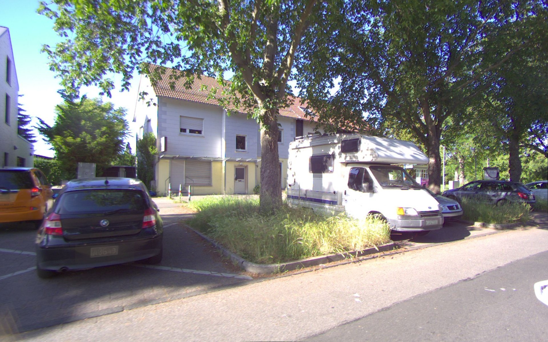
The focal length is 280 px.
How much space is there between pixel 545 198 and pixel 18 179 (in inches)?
870

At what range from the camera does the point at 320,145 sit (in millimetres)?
8877

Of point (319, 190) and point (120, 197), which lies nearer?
point (120, 197)

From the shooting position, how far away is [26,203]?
6863 mm

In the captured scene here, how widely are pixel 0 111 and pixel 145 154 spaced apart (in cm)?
841

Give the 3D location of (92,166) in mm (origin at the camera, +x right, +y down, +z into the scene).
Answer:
(-11284, -404, 17215)

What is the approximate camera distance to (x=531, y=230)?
8.66 metres

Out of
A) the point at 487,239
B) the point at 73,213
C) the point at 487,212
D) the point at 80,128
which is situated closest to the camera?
the point at 73,213

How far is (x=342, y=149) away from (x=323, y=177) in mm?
1010

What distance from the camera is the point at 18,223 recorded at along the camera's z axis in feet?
25.5

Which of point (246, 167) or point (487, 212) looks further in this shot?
point (246, 167)

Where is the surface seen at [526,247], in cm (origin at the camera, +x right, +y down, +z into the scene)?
(569, 163, 638)

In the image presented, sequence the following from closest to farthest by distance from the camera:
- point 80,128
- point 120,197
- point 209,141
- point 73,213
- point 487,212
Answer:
point 73,213
point 120,197
point 487,212
point 80,128
point 209,141

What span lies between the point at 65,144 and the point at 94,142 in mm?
1389

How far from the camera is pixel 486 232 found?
8.33 m

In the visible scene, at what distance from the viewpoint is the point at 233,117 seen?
2175cm

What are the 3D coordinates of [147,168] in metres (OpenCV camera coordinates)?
(-9.18, -0.32, 20.03)

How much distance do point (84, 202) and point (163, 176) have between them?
15.8 m

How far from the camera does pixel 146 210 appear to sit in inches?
177

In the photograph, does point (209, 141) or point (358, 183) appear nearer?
point (358, 183)

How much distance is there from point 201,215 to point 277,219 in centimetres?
283

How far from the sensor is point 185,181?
66.9 ft

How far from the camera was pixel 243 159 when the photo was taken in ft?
72.7
